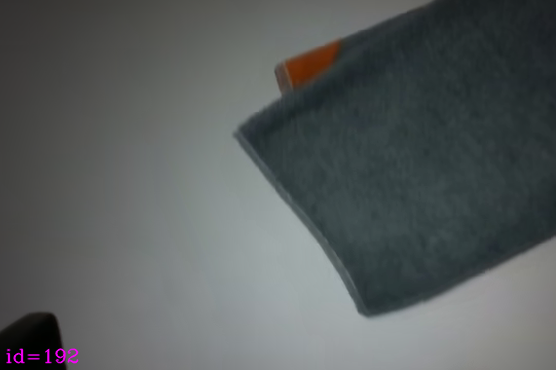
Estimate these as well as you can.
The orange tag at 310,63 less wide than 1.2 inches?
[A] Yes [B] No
A
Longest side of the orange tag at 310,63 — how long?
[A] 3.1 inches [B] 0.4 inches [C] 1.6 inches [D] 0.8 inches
C
